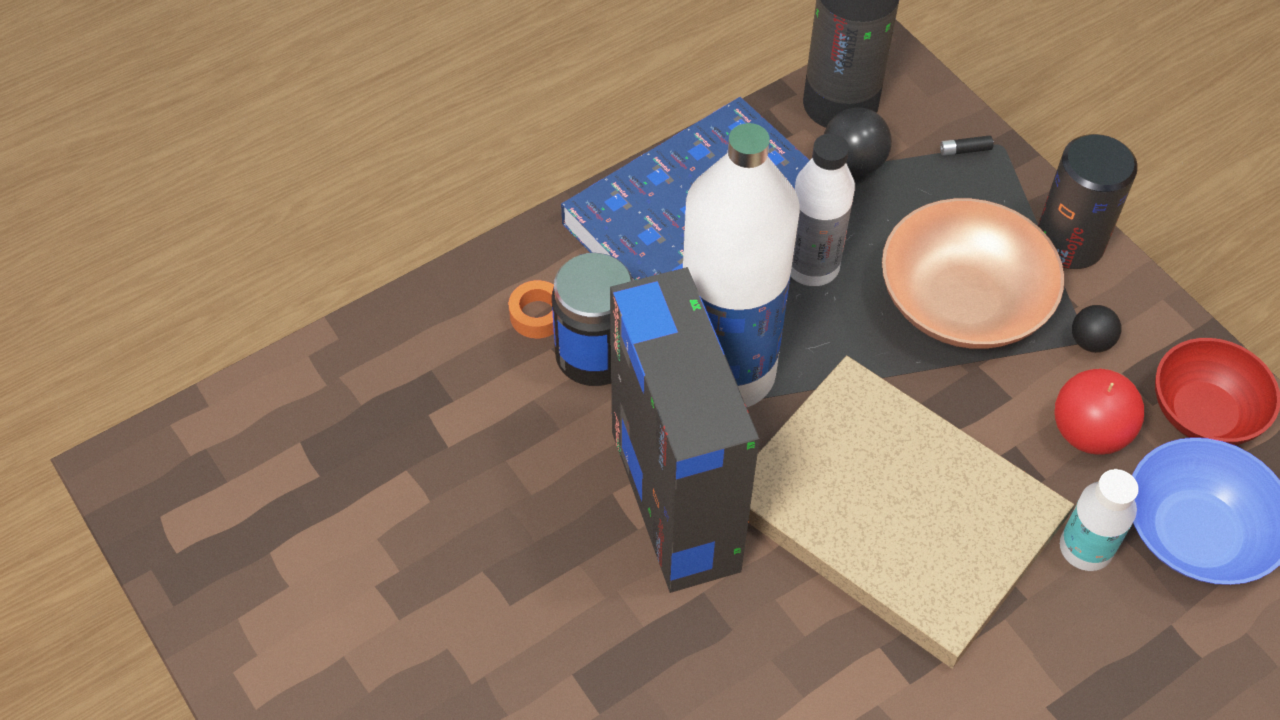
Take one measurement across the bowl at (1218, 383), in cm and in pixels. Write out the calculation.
Actual span ~ 8.8 cm
Opposite edges: (1209, 438), (1226, 341)
Apparent span = sqrt((1226 - 1209)**2 + (438 - 341)**2) = 98 px
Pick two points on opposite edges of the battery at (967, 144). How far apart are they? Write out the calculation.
Actual span ~ 5.3 cm
Opposite edges: (940, 148), (992, 142)
Apparent span = sqrt((992 - 940)**2 + (148 - 142)**2) = 52 px
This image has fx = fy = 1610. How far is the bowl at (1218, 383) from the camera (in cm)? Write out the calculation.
Distance = focal length * actual span / apparent span = 1610 * 8.8 / 98 = 144.6 cm
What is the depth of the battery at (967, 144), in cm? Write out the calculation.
Distance = focal length * actual span / apparent span = 1610 * 5.3 / 52 = 164.1 cm
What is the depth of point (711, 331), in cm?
120.1
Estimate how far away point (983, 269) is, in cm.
150.1
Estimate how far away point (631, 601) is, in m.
1.320
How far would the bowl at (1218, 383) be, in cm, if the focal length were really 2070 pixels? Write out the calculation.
Distance = focal length * actual span / apparent span = 2070 * 8.8 / 98 = 185.9 cm
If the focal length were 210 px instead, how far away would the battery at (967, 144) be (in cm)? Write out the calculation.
Distance = focal length * actual span / apparent span = 210 * 5.3 / 52 = 21.4 cm
